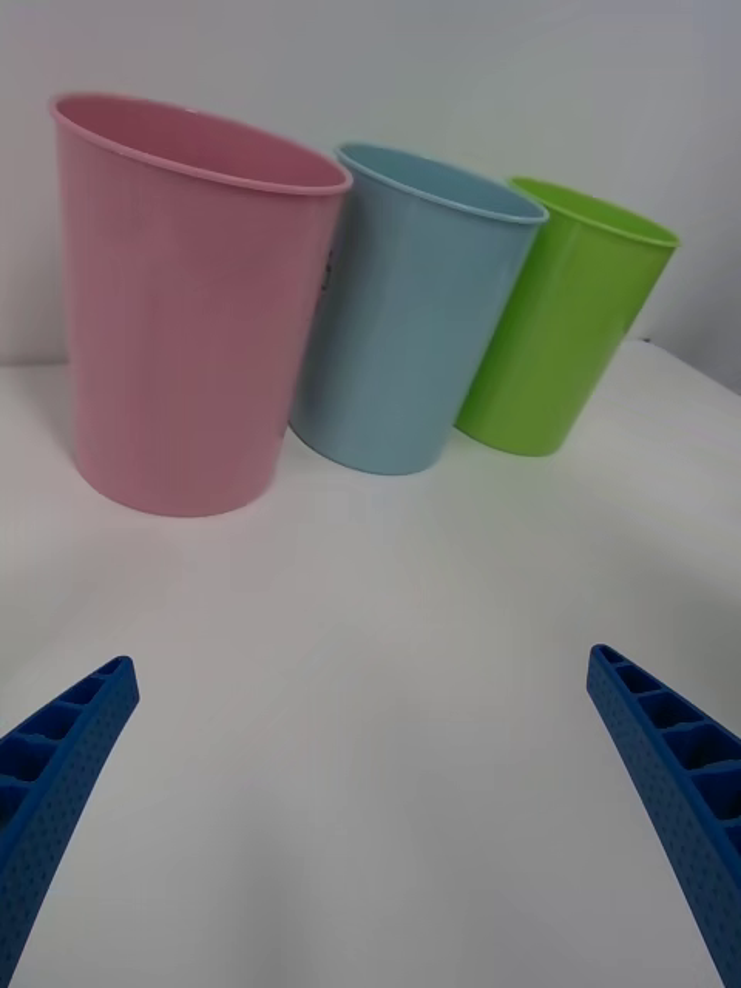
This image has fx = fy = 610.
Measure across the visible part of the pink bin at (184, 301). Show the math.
Actual size: about 26.2 cm
Edges: (108, 498), (209, 116)
Apparent size = sqrt((209 - 108)^2 + (498 - 116)^2) = 395 px
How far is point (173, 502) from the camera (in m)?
0.41
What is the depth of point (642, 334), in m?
1.02
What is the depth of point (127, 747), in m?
0.28
